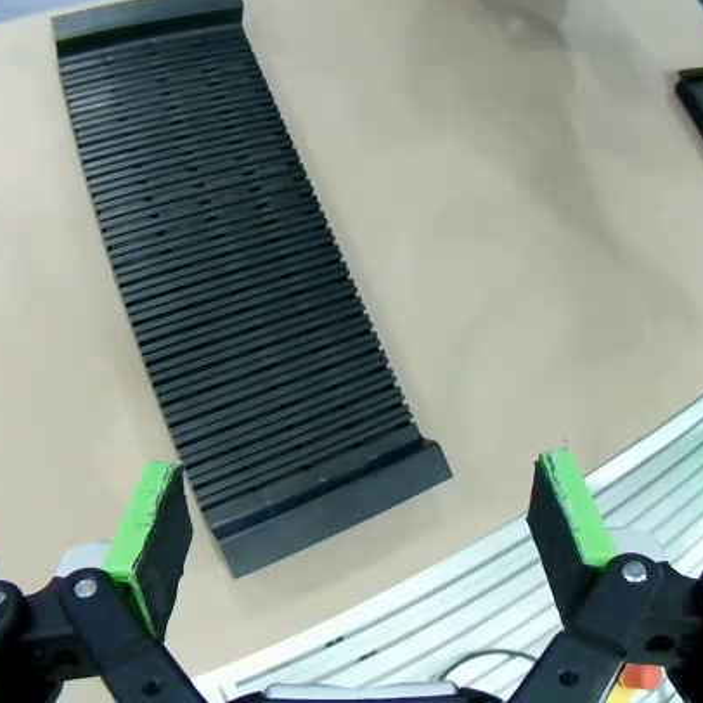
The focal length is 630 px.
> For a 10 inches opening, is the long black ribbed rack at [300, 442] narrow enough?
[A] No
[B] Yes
B
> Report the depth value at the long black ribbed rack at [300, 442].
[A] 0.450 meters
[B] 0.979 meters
A
